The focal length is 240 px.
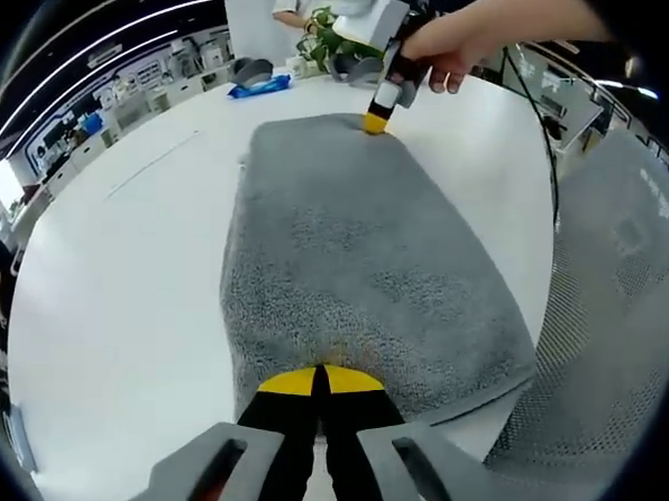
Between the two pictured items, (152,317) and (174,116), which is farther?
(174,116)

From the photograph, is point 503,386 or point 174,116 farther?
point 174,116

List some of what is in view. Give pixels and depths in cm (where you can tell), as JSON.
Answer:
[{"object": "white bench", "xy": [125, 289]}, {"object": "towel", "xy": [360, 268], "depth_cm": 14.1}]

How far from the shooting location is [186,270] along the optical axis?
165 millimetres

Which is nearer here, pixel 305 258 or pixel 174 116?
pixel 305 258

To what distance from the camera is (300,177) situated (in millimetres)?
203

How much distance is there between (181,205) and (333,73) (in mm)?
577

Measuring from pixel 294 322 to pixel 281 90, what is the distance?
0.632 m

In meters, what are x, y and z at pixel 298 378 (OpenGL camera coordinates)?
(-0.015, -0.054, -0.089)

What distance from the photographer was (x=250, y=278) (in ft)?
0.453

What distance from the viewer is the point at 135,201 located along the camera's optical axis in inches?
9.66

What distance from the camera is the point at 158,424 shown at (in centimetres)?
8.9

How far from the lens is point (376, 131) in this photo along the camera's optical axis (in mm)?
257

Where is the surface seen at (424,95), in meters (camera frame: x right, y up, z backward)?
(0.226, 0.390, -0.472)

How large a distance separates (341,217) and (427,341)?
0.329 ft

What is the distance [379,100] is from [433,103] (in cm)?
32.7

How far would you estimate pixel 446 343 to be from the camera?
106 mm

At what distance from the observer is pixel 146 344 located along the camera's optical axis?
124 millimetres
